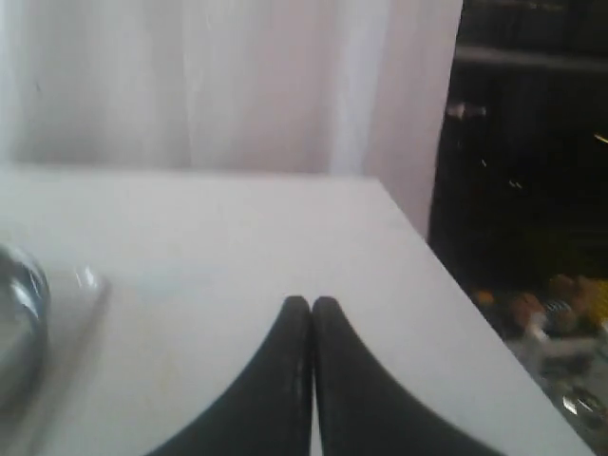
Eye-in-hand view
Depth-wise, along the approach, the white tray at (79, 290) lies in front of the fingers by 30 cm.
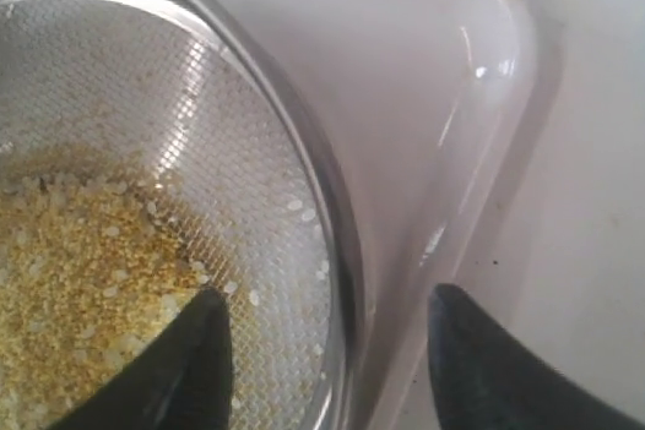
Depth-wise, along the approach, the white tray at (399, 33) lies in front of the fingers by 8 cm.
